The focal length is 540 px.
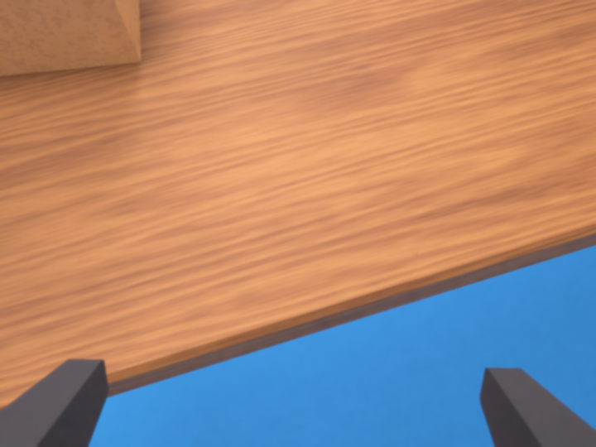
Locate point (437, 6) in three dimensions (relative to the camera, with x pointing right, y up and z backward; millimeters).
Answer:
(44, 68, -169)

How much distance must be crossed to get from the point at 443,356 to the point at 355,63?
779 millimetres

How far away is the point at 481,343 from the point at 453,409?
0.375ft

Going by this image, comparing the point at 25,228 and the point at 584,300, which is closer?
the point at 25,228

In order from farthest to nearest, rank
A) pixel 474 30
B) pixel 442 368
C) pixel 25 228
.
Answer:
pixel 442 368 → pixel 474 30 → pixel 25 228

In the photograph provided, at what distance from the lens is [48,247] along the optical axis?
0.465 feet

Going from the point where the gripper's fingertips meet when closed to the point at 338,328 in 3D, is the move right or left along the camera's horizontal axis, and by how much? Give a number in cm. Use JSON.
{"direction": "right", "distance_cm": 6.8}

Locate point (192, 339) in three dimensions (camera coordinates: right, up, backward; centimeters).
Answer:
(-2.6, -2.9, -13.4)

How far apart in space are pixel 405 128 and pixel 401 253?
0.123ft

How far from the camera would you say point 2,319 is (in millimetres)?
135

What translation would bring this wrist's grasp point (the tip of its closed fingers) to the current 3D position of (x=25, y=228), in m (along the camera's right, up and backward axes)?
(-0.072, 0.030, -0.037)

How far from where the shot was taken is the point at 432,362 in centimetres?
85.9

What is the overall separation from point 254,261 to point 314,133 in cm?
4.1

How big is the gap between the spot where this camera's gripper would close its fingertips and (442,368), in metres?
0.809

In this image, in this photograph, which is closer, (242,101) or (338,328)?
(242,101)

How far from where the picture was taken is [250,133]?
0.503ft

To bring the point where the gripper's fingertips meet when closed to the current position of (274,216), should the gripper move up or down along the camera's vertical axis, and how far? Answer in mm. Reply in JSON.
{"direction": "up", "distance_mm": 33}

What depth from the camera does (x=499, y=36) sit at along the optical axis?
16.5 centimetres

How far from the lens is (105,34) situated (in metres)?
0.147

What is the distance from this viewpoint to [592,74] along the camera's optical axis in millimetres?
160

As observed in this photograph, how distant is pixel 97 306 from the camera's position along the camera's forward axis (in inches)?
5.37

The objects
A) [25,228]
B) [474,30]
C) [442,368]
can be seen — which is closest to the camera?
[25,228]

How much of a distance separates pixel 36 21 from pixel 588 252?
972 millimetres

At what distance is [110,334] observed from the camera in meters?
0.134

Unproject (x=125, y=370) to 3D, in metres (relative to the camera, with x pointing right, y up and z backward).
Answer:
(-0.042, -0.036, -0.132)

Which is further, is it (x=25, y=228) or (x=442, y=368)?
(x=442, y=368)
